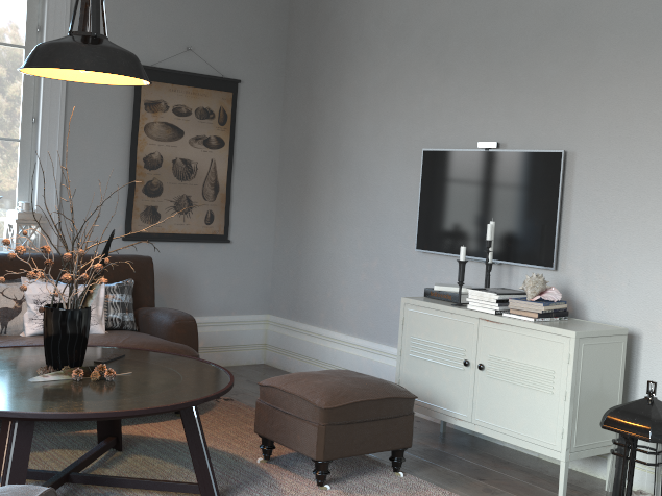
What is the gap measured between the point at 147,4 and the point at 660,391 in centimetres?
396

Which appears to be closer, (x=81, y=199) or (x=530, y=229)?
(x=530, y=229)

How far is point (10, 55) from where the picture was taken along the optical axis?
18.4ft

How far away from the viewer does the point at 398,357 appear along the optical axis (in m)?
4.85

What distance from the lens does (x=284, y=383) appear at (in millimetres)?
4150

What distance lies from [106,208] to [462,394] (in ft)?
9.01

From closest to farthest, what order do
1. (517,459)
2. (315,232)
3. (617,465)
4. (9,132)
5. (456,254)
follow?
(617,465) < (517,459) < (456,254) < (9,132) < (315,232)

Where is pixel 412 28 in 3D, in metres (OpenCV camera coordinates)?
(0.50, -1.33, 5.59)

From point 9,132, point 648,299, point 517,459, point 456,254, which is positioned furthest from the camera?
point 9,132

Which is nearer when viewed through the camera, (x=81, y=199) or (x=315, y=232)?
(x=81, y=199)

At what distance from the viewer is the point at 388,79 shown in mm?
5760

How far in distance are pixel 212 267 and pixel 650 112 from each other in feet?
10.9

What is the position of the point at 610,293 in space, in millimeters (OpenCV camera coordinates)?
(1349, 219, 4397)

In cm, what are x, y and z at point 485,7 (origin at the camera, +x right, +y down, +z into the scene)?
(86, -134, 510)

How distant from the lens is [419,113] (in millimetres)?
5520

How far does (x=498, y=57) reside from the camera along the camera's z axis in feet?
16.4

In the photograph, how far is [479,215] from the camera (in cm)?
506

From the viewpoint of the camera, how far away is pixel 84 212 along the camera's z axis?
233 inches

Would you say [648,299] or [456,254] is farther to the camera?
[456,254]

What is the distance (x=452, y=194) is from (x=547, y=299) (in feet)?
3.86

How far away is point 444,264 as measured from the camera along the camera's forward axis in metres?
5.33

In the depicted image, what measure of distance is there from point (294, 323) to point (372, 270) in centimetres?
93

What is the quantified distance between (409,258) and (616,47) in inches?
71.7
